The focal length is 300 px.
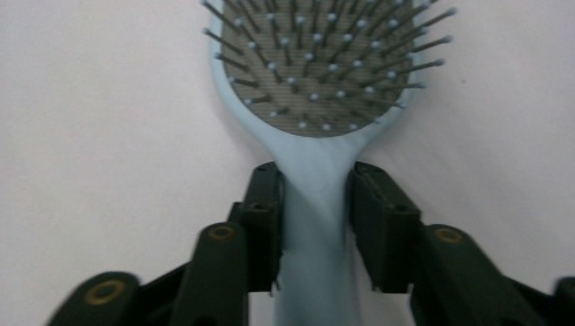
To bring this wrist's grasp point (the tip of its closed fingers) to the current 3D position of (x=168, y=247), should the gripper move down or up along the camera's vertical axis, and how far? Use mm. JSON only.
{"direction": "down", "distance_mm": 27}

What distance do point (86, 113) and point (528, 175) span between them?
17.3 centimetres

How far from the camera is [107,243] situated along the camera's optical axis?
0.116m

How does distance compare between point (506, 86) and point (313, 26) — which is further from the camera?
point (506, 86)

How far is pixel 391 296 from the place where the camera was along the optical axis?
4.28 inches

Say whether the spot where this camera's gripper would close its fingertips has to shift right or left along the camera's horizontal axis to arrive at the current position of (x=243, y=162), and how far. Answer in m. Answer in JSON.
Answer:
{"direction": "left", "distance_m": 0.026}

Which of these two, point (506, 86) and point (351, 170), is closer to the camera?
point (351, 170)

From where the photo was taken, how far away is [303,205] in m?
0.087

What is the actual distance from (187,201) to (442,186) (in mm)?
97

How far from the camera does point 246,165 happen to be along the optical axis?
114 mm

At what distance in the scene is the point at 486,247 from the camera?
0.358ft

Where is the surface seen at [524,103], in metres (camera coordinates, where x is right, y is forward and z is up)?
(0.089, 0.110, 0.022)

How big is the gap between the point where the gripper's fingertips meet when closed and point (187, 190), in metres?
0.048

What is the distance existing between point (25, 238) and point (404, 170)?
0.499ft

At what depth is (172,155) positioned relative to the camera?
11.5 centimetres

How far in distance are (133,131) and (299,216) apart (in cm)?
7.6

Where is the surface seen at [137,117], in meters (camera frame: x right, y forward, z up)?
(-0.059, 0.117, 0.018)

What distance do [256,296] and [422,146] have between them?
0.263ft

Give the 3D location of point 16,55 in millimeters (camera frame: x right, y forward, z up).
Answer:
(-110, 120, 44)

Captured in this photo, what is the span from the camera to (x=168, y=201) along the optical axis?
0.377 feet

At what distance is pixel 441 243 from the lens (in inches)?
2.45

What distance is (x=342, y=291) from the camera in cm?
8.7

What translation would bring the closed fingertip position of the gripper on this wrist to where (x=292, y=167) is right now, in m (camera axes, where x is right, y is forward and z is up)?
(-0.007, -0.026, 0.005)

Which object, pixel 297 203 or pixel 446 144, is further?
pixel 446 144
